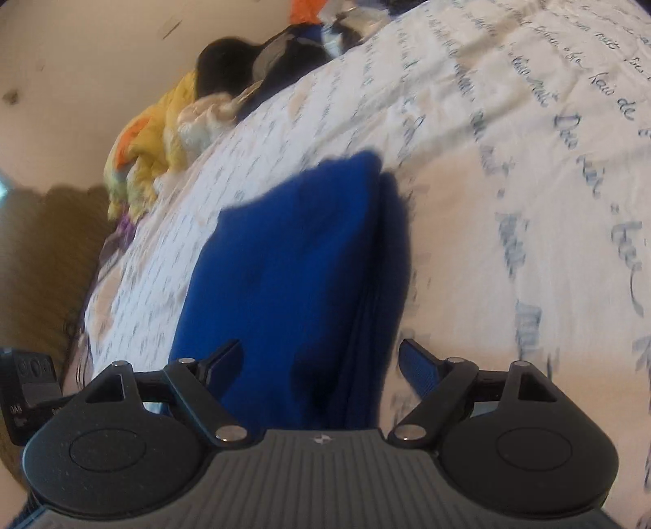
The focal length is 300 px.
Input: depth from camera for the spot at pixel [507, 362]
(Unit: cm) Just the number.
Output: 12.0
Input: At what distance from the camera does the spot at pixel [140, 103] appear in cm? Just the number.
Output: 164.2
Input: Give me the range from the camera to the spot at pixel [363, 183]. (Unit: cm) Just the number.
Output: 20.3
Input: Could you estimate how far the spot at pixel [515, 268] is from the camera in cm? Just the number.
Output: 13.8
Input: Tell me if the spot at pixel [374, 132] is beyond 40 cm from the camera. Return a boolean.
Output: False
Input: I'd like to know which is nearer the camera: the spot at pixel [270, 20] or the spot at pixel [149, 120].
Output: spot at pixel [149, 120]
